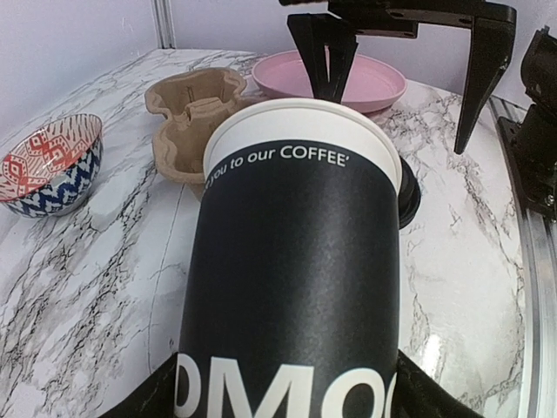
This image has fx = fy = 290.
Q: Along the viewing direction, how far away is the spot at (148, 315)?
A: That's 15.6 cm.
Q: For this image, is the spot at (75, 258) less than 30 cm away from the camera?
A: Yep.
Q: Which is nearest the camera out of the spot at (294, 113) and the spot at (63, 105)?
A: the spot at (294, 113)
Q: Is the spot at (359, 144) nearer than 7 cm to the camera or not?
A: Nope.
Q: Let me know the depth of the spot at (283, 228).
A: About 7.2 cm.
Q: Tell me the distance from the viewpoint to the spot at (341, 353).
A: Maybe 6.0 cm.
